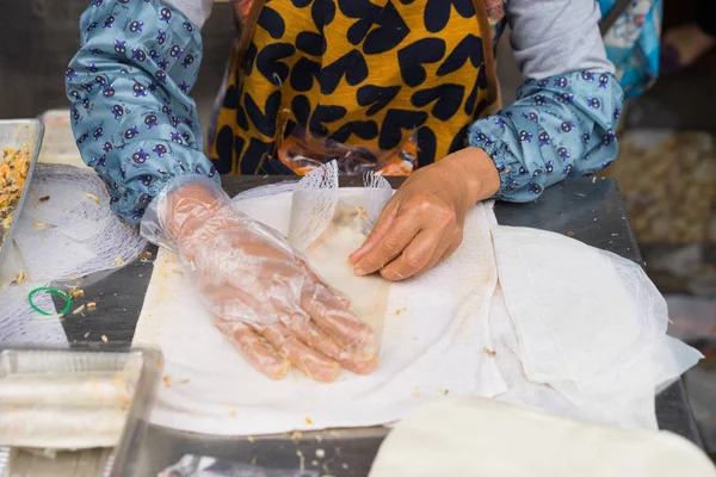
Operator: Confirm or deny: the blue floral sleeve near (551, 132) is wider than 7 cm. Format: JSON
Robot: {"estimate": true}
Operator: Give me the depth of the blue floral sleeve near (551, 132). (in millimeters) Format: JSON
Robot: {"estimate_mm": 1054}
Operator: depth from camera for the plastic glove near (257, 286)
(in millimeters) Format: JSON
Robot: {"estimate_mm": 899}
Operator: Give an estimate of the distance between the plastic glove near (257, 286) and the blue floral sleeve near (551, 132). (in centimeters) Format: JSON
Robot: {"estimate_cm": 32.8}
